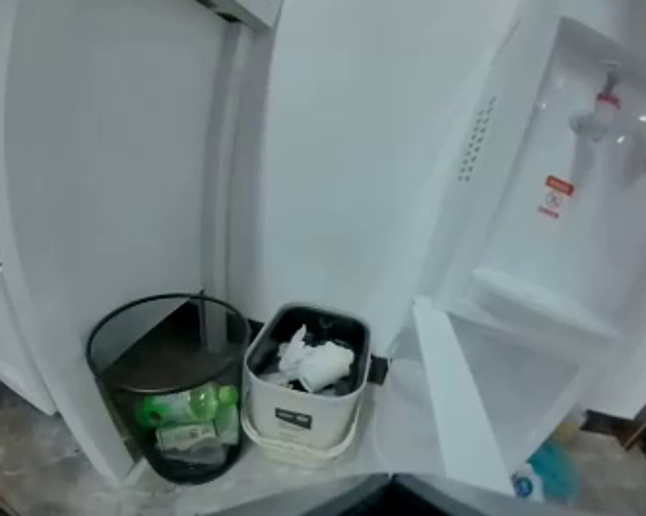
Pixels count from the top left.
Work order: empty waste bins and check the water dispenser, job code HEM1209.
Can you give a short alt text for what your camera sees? Two waste bins beside a white dispenser
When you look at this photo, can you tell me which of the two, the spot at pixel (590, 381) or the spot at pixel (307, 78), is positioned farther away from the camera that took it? The spot at pixel (307, 78).
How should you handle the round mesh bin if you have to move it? Grip it by the rim and keep it upright so the bottles and other rubbish inside don't spill.
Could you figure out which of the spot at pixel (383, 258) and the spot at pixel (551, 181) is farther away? The spot at pixel (383, 258).
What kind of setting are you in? Indoor corner beside a water dispenser
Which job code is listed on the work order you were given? The job code on the work order is HEM1209.
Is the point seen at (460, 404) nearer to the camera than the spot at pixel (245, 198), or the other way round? The point seen at (460, 404).
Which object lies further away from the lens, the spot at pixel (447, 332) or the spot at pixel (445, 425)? The spot at pixel (447, 332).
